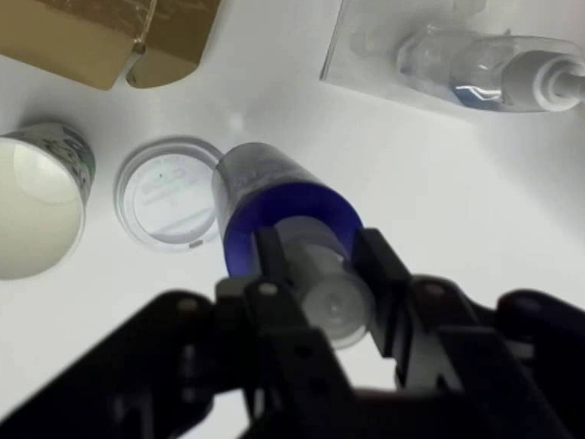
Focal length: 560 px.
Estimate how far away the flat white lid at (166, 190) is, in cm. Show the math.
Physical span ≈ 8.3 cm
Endpoints: (165, 249), (168, 138)
Apparent span = √((168 - 165)² + (249 - 138)²) = 111 px
Distance = focal length · physical span / apparent span = 560 · 8.3 / 111 = 41.9 cm
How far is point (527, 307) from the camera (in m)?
0.118
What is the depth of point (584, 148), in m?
0.412
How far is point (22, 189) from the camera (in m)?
0.401
